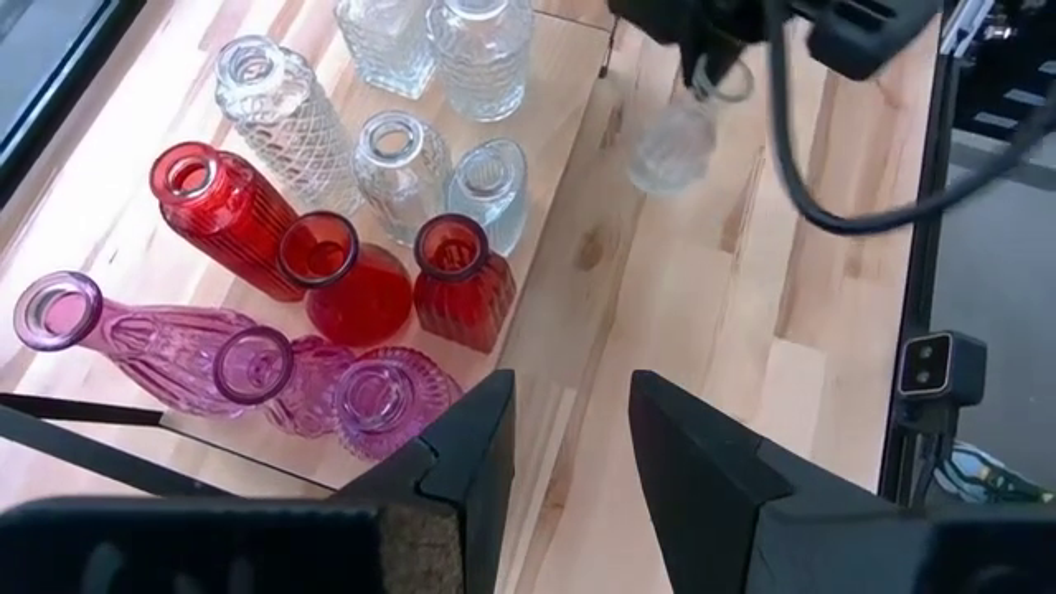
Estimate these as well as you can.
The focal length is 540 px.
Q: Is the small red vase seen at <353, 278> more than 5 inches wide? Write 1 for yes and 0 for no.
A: 0
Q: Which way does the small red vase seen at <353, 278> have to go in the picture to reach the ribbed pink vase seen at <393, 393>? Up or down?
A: down
